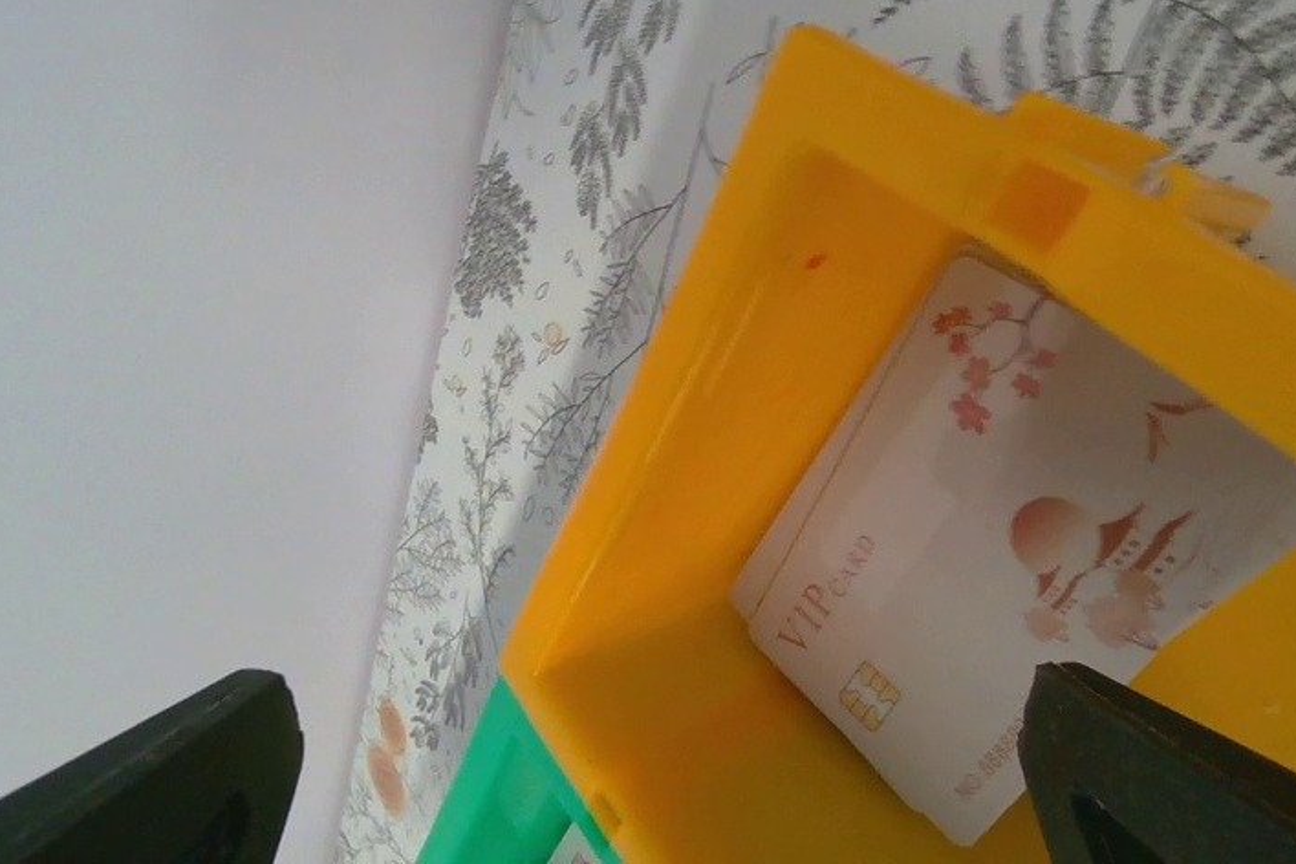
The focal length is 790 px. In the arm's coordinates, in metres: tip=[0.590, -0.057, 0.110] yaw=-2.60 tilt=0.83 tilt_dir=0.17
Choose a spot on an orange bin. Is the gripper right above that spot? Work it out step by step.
Orange bin: at (696, 592)
Going straight down, the gripper lands at: (905, 591)
Offset right in the image ≈ -0.036 m
Offset up in the image ≈ -0.006 m
Image right, in the arm's axes = (cos(yaw), sin(yaw)) = (cos(-2.60), sin(-2.60)) = (-0.857, -0.516)
Image up, in the arm's axes = (-sin(yaw), cos(yaw)) = (0.516, -0.857)
Move = offset right × image right + offset up × image up = -0.036 × (-0.857, -0.516) + (-0.006) × (0.516, -0.857) = (0.028, 0.024) m
New position = tip + move = (0.590, -0.057) + (0.028, 0.024) = (0.618, -0.033) m
Distance to move = √(0.028² + 0.024²) = 0.037 m
Lined up (within 0.02 m)? 0.037 ≥ 0.02, so no
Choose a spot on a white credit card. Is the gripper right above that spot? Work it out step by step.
White credit card: at (1007, 535)
Going straight down, the gripper lands at: (905, 591)
Offset right in the image ≈ 0.016 m
Offset up in the image ≈ 0.013 m
Image right, in the arm's axes = (cos(yaw), sin(yaw)) = (cos(-2.60), sin(-2.60)) = (-0.857, -0.516)
Image up, in the arm's axes = (-sin(yaw), cos(yaw)) = (0.516, -0.857)
Move = offset right × image right + offset up × image up = 0.016 × (-0.857, -0.516) + 0.013 × (0.516, -0.857) = (-0.007, -0.019) m
New position = tip + move = (0.590, -0.057) + (-0.007, -0.019) = (0.583, -0.076) m
Distance to move = √((-0.007)² + (-0.019)²) = 0.02025 m
Lined up (within 0.02 m)? 0.02025 ≥ 0.02, so no
